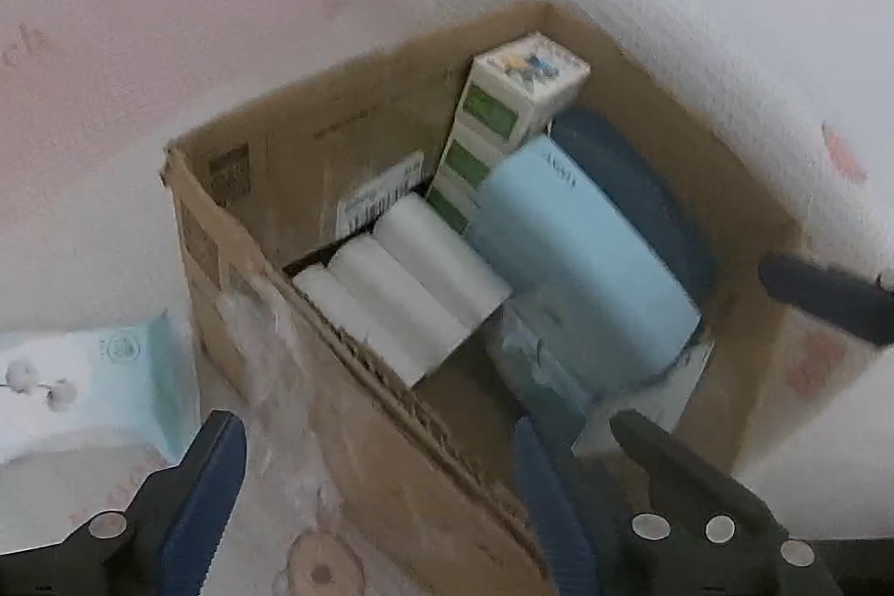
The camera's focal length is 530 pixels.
> Listing them right to left as the camera sees them, which should I name first, the light blue tissue pack at (607,308) or the white roll at (414,234)?
the light blue tissue pack
> On a mirror-reversed display of this view, which side of the light blue tissue pack at (607,308) would the white roll at (414,234) show up on, left or right?
right
